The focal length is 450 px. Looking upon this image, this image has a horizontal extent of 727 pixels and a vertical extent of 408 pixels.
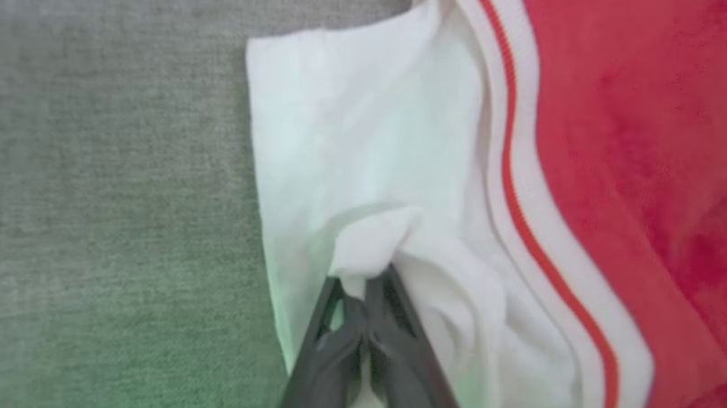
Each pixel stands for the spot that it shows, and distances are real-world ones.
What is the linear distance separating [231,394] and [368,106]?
0.230 ft

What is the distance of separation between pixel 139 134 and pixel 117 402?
56 millimetres

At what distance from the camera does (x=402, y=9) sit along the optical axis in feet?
0.35

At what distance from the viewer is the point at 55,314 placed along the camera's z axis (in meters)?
0.09

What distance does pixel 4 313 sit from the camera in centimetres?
8.7

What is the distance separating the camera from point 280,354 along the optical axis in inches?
3.75

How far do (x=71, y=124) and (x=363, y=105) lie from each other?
0.06 m

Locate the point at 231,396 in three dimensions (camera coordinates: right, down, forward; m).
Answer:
(-0.028, 0.041, 0.094)

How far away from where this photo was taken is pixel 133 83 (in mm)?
95

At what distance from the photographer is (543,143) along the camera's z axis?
0.347ft

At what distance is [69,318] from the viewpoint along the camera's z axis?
0.09 meters

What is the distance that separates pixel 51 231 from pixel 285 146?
0.05 metres

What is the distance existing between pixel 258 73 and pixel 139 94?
26 mm

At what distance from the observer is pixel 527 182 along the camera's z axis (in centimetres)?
10.5

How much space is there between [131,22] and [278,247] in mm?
60

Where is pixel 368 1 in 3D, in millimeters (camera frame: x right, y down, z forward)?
(1, -49, 106)

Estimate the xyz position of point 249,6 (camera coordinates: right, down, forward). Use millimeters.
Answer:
(-26, -46, 101)

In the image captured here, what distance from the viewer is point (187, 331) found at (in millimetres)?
93
